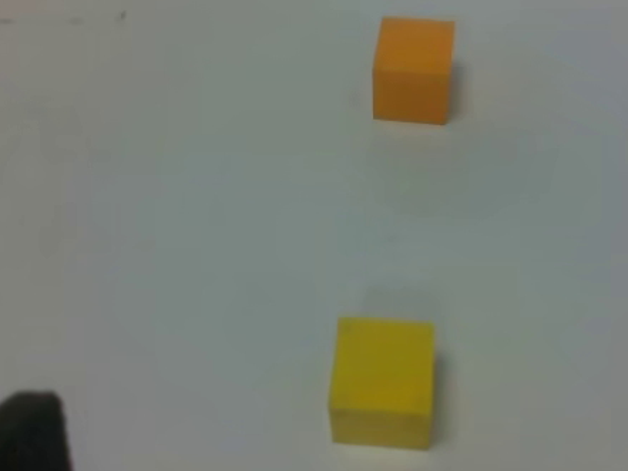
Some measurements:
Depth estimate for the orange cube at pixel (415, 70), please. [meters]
0.37 m
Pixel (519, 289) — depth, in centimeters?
34 cm
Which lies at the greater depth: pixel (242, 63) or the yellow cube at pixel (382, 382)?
pixel (242, 63)
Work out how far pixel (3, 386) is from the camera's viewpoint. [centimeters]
33 cm
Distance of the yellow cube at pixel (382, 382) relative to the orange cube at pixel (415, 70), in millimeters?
144 mm
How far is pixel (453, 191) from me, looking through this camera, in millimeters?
371 mm
